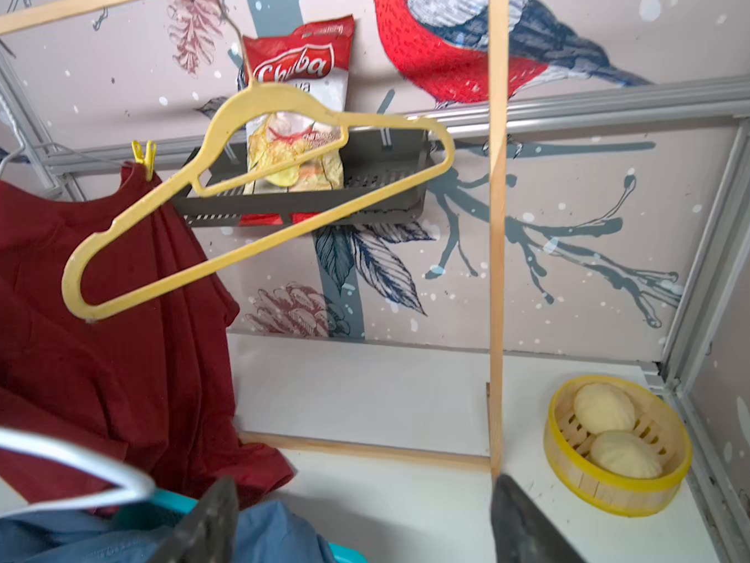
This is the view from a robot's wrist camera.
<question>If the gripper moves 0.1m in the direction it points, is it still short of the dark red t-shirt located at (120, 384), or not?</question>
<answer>Yes</answer>
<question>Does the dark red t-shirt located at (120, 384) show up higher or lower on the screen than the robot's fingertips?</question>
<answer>Higher</answer>
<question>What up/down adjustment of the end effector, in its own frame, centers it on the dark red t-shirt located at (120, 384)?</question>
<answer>0.191m down</answer>
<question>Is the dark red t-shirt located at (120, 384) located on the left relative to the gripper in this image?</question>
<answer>Yes</answer>
